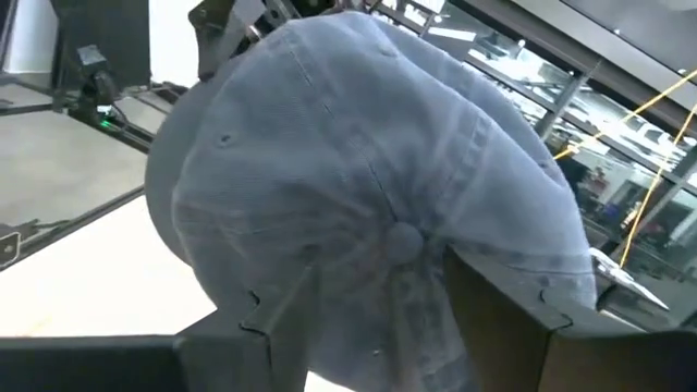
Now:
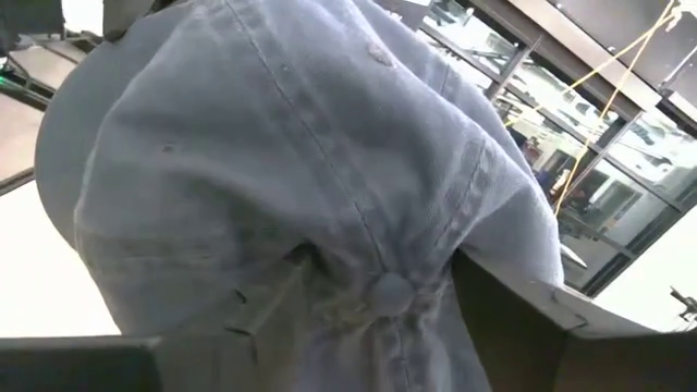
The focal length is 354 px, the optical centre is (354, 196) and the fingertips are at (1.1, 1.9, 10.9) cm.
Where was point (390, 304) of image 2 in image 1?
[403, 251]
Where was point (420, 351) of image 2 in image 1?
[434, 299]
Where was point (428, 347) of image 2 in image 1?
[440, 299]
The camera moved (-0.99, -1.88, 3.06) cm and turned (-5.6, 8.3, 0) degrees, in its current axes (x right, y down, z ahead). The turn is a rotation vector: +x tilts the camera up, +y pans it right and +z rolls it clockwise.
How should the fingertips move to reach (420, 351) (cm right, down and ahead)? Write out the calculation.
In image 1: (434, 299)
Lens distortion: small
Corrected for the turn = (434, 299) rotated by (5.6, -8.3, 0) degrees = (380, 261)
Disparity in y = 261 - 351 = -90 px
Pixels from centre = 261 - 196 = 65 px
Depth = (focal length * move down - pixels from centre * move ahead) / disparity = (354 * (-1.88) - 65 * 3.06) / (-90) = (-665.52 - 198.9) / (-90) = -864.42 / (-90) = 9.6 cm
Right of the camera = (x - centre x) * depth / focal length = (420 - 354) * 9.6 / 354 = 1.8 cm
Down from the camera = (y - centre y) * depth / focal length = (351 - 196) * 9.6 / 354 = 4.2 cm
From the fingertips = (right, down, depth) - fingertips = (1.8, 4.2, 9.6) - (1.1, 1.9, 10.9) = (0.7, 2.3, -1.3) cm
If I closed now, would that point be between the fingertips? maybe
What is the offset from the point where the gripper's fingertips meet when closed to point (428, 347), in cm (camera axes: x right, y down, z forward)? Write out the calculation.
In image 1: (440, 299)
Lens distortion: small
Corrected for the turn = (440, 299) rotated by (5.6, -8.3, 0) degrees = (386, 260)
Disparity in y = 260 - 347 = -87 px
Pixels from centre = 260 - 196 = 64 px
Depth = (focal length * move down - pixels from centre * move ahead) / disparity = (354 * (-1.88) - 64 * 3.06) / (-87) = (-665.52 - 195.84) / (-87) = -861.36 / (-87) = 9.9 cm
Right of the camera = (x - centre x) * depth / focal length = (428 - 354) * 9.9 / 354 = 2.1 cm
Down from the camera = (y - centre y) * depth / focal length = (347 - 196) * 9.9 / 354 = 4.2 cm
From the fingertips = (right, down, depth) - fingertips = (2.1, 4.2, 9.9) - (1.1, 1.9, 10.9) = (1.0, 2.3, -1.0) cm
If I closed now, would that point be between the fingertips? no
